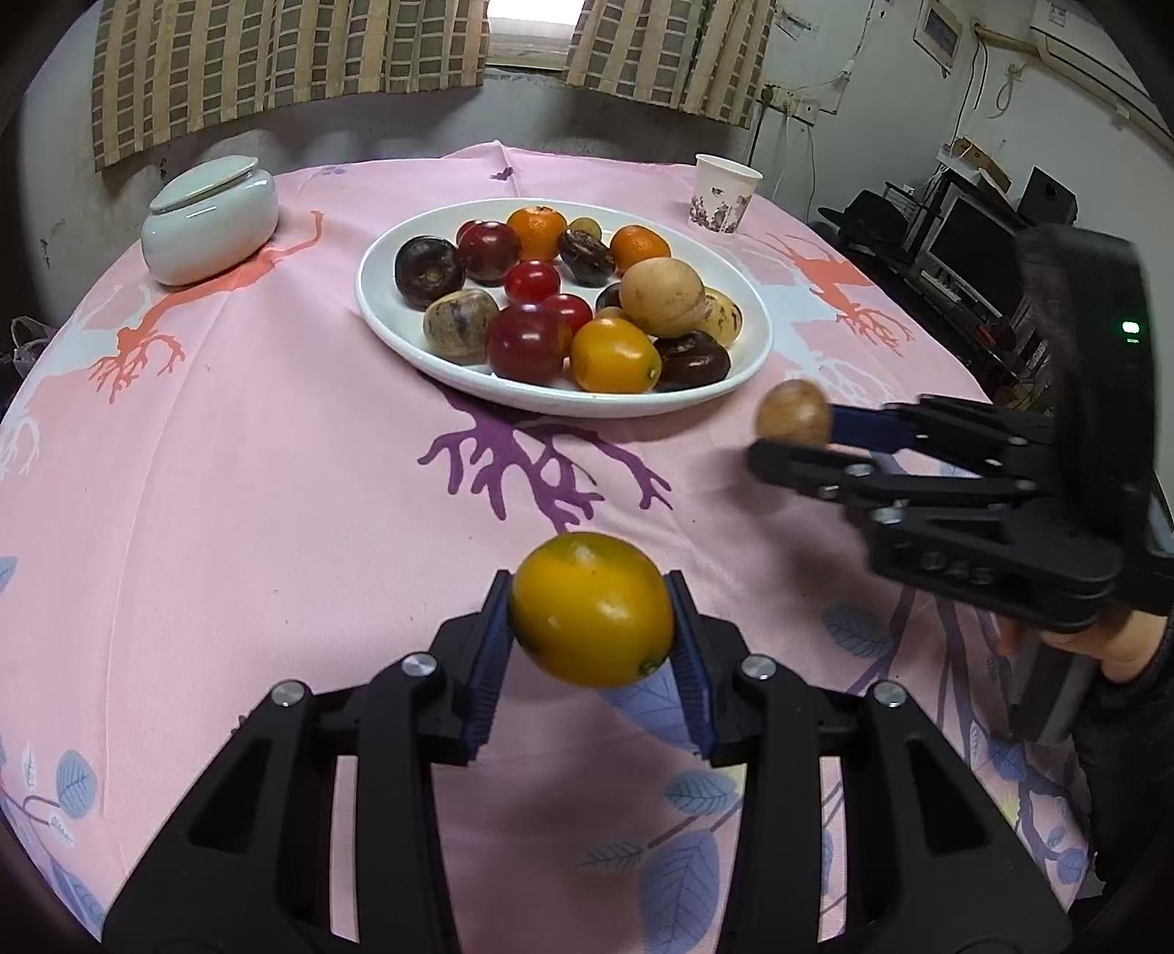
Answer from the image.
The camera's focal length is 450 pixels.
Would it be incorrect to say the paper cup sits farther from the lens than the brown fruit at pixel (792, 412)?
no
Reading this photo left to right like a line of text, which comes first, the yellow fruit at pixel (588, 601) or the brown fruit at pixel (792, 412)?
the yellow fruit
Putting the brown fruit at pixel (792, 412) and the yellow fruit at pixel (588, 601) in a lunchbox without changing their sideways order in the image, on which side does the yellow fruit at pixel (588, 601) end up: right or left?
left
Advising a photographer using on-camera flash on two matching objects: which risks being underexposed, the yellow fruit at pixel (588, 601) or the brown fruit at pixel (792, 412)?
the brown fruit
If the arm drove the camera straight at either of the paper cup or the yellow fruit at pixel (588, 601) at the same speed, which would leave more time to stop before impact?
the paper cup
